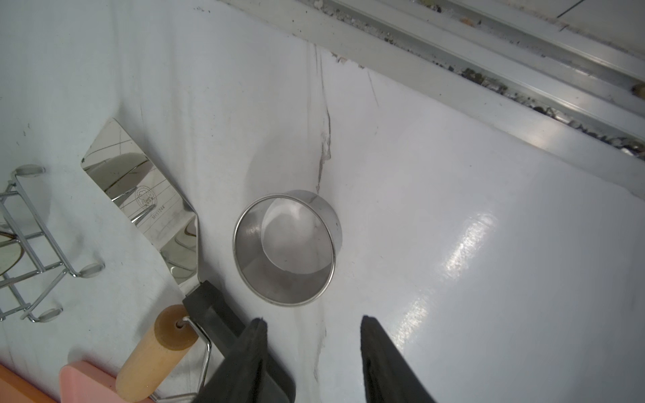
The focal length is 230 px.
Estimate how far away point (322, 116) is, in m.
0.15
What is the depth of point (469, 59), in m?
0.13
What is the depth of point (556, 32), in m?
0.12
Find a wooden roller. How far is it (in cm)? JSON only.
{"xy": [169, 339], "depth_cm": 18.6}
